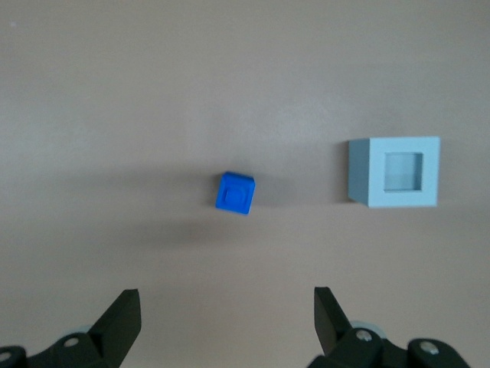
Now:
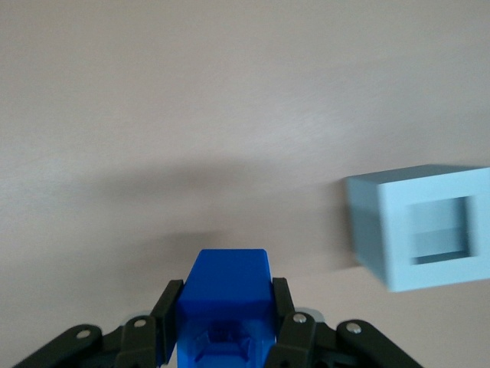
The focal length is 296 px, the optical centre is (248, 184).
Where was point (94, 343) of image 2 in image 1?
on the gripper
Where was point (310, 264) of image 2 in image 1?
[317, 197]
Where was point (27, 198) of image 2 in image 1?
[129, 127]
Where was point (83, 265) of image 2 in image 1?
[161, 179]
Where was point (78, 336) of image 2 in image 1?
on the gripper
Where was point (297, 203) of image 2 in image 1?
[313, 154]
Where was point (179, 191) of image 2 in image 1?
[234, 135]
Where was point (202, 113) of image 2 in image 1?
[257, 83]
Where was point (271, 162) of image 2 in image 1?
[299, 123]
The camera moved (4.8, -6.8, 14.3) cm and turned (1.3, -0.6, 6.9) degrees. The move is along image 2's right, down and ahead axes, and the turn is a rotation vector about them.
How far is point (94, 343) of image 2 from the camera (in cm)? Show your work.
Same point in image 1: it moves with the camera, so can't triangulate
Depth ≈ 9.8 cm
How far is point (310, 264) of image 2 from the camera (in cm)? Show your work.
Same point in image 1: (317, 197)
Lens distortion: small
Without the rotation = (317, 197) rotated by (-1.3, 0.6, -6.9) degrees = (322, 195)
Disparity in y = 195 − 264 = -69 px
Pixels from centre = 195 − 184 = 11 px
Depth = (focal length × move down − pixels from centre × move ahead) / disparity = (296 × (-6.8) − 11 × 14.3) / (-69) = (-2012.8 − 157.3) / (-69) = -2170.1 / (-69) = 31.5 cm
